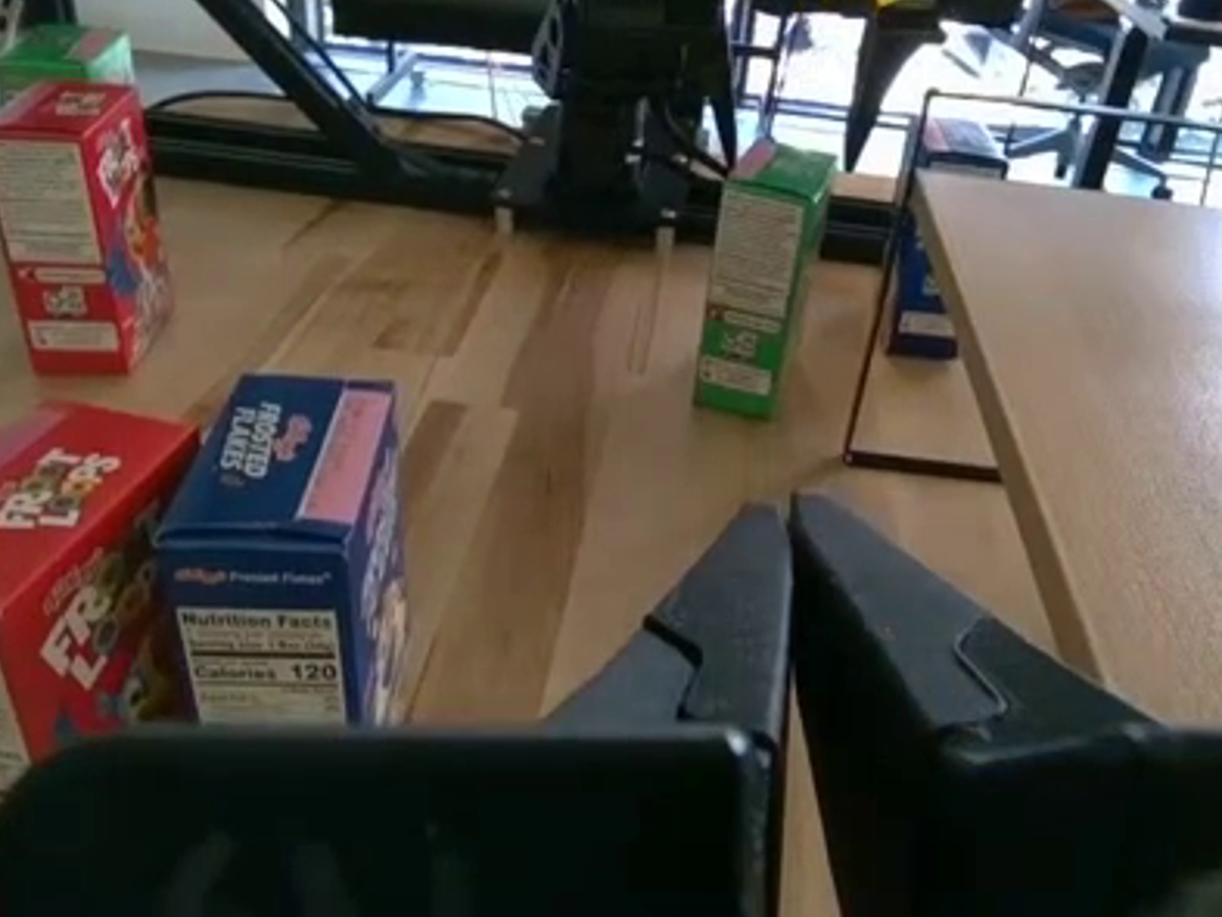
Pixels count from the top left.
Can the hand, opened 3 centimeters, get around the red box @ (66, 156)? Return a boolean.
false
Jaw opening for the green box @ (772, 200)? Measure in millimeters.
approx. 42 millimeters
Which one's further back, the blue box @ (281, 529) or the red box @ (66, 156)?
the red box
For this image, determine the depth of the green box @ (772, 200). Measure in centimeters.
approx. 45.4 centimeters
